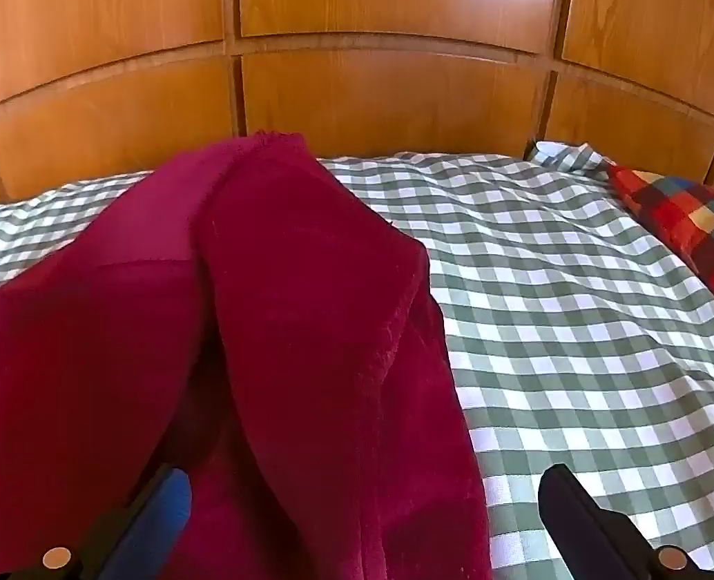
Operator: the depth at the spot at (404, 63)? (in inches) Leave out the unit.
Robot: 17.7
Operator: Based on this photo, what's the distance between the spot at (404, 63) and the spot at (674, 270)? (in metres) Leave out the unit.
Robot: 0.361
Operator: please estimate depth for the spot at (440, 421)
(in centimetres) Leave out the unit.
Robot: 18.0
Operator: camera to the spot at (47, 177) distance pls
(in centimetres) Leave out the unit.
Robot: 46.3
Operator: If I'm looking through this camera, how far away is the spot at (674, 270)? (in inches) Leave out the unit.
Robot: 12.2
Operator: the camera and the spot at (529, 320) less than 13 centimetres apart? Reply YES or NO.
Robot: NO
